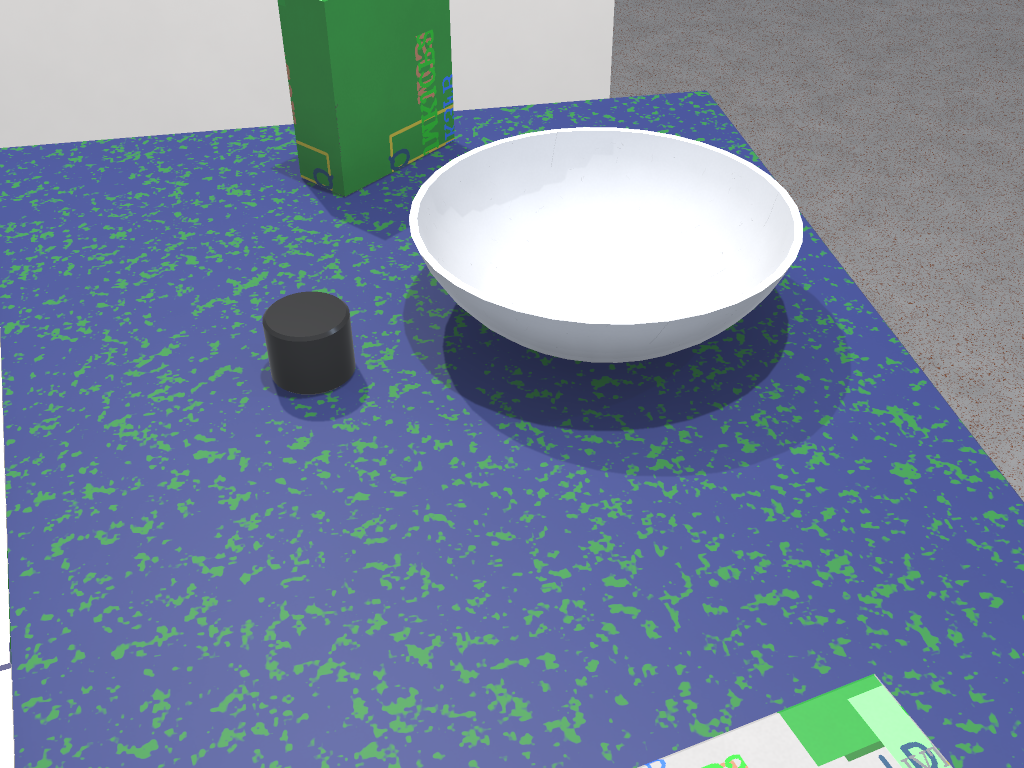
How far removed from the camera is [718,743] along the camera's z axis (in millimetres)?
212

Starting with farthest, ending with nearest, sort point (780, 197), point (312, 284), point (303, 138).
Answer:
point (303, 138), point (312, 284), point (780, 197)

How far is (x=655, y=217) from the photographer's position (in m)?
0.469

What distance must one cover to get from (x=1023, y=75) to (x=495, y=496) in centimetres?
223.5

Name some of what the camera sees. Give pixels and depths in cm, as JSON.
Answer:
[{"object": "bowl", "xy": [605, 240], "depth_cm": 47.1}]

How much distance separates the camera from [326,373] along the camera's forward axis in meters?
0.396

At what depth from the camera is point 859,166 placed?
1945 millimetres

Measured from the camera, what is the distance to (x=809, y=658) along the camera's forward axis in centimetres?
30.9

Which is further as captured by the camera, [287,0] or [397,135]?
[397,135]

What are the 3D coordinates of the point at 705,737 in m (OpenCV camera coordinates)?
(0.049, 0.090, 0.290)

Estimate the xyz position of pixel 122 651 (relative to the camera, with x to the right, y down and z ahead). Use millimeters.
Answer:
(-107, 73, 312)

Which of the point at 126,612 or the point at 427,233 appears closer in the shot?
the point at 126,612

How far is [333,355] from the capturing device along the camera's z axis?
39.4 cm

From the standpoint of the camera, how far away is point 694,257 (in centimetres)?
45.5

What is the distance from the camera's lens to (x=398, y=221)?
1.629 ft

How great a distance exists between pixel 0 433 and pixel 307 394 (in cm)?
10.3

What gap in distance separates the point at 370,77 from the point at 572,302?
0.144 m

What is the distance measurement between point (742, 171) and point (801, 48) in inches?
81.53
